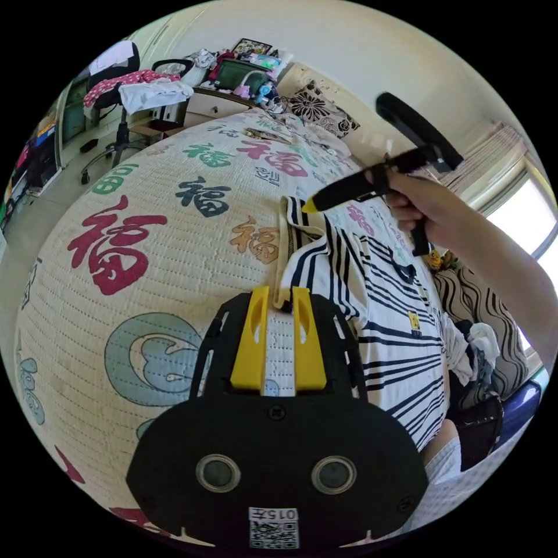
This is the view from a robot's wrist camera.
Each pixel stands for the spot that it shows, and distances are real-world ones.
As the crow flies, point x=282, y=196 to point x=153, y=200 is 24.7 centimeters.
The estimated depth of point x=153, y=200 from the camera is 17.7 centimeters.
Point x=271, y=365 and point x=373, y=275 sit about 30.4 centimeters from each other.
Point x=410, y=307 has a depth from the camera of 40.3 centimeters.
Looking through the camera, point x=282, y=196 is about 32.0 centimeters away.
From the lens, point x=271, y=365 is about 16.9 centimeters away.
